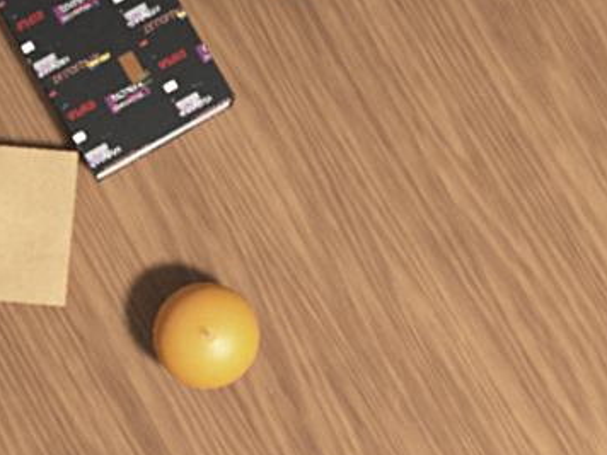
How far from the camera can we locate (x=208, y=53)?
0.794 meters

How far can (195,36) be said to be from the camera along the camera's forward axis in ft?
2.603

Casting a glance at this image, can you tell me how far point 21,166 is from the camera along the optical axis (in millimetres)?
777

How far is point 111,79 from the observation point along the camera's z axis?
0.780 metres

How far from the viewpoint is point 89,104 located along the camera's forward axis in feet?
2.545

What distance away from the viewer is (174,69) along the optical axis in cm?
78.8
